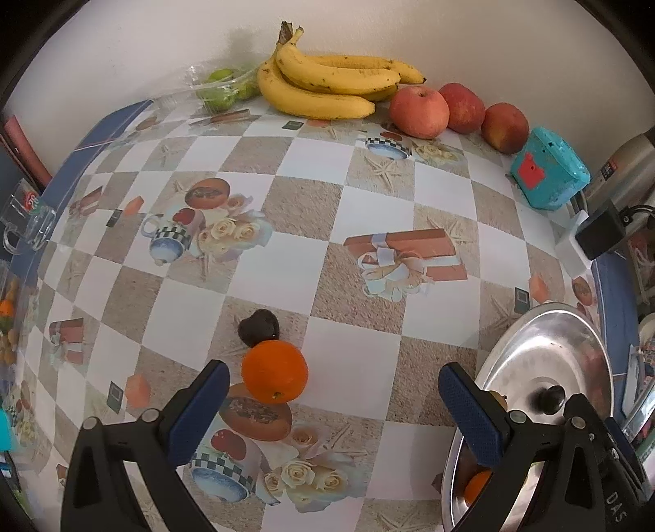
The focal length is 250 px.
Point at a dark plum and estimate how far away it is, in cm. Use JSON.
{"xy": [259, 327], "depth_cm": 15.2}
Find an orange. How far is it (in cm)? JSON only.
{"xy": [274, 371], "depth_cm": 12.9}
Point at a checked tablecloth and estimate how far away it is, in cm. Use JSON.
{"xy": [369, 197], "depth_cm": 21.3}
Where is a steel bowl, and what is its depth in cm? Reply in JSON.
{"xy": [532, 348], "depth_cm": 16.4}
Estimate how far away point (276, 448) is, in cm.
14.2
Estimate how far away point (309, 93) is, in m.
0.236
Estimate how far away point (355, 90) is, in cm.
22.4
